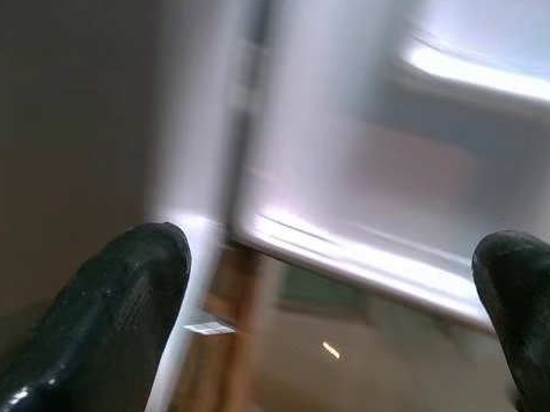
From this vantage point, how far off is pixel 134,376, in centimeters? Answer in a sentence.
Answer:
The depth of pixel 134,376 is 7.5 centimeters.
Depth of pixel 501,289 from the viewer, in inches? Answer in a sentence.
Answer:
Along the camera's viewing axis, pixel 501,289 is 3.4 inches out.
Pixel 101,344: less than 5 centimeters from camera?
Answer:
No.
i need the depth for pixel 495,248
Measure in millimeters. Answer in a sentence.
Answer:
In this image, the depth of pixel 495,248 is roughly 91 millimeters.
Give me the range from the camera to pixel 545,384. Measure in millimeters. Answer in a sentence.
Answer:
The camera sees pixel 545,384 at a depth of 74 millimeters.
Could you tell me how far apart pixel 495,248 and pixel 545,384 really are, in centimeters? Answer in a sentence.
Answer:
The actual distance between pixel 495,248 and pixel 545,384 is close to 2.7 centimeters.
